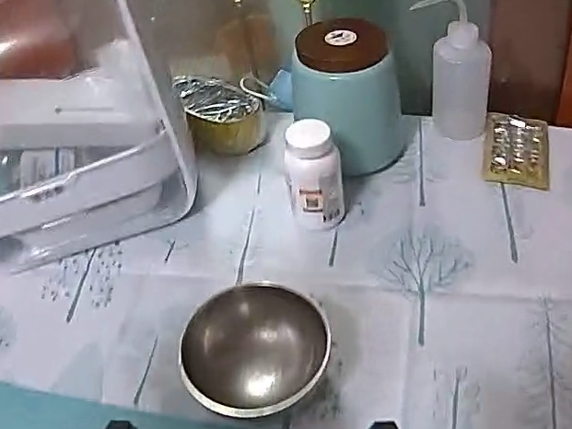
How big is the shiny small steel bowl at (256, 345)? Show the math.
Real span ≈ 10.9 cm
Edges: (179, 351), (329, 351)
Apparent span = 329 - 179 = 150 px
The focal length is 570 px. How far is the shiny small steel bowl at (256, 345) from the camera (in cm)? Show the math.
Distance from the camera = focal length · real span / apparent span = 570 · 10.9 / 150 = 41.4 cm
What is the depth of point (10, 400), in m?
0.475
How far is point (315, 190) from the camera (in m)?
0.480
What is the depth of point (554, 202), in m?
0.492
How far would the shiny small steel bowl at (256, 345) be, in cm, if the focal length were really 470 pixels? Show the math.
Distance from the camera = focal length · real span / apparent span = 470 · 10.9 / 150 = 34.2 cm
